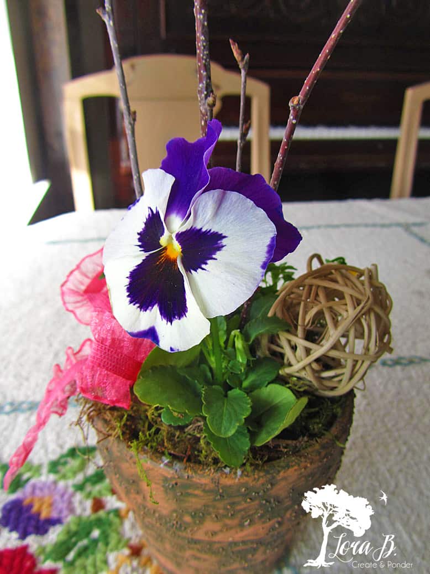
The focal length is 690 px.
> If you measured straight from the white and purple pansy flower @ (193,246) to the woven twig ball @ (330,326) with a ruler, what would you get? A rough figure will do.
About 0.08 m.
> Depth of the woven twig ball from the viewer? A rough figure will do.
Maybe 0.29 m.
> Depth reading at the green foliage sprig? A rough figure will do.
I'd estimate 0.30 m.
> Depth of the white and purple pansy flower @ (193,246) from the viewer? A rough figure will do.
Looks like 0.24 m.
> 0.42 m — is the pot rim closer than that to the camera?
yes
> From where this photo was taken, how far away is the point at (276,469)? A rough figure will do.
The camera is 0.28 m from the point at (276,469).
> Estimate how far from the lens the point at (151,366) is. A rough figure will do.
It's 0.30 m away.
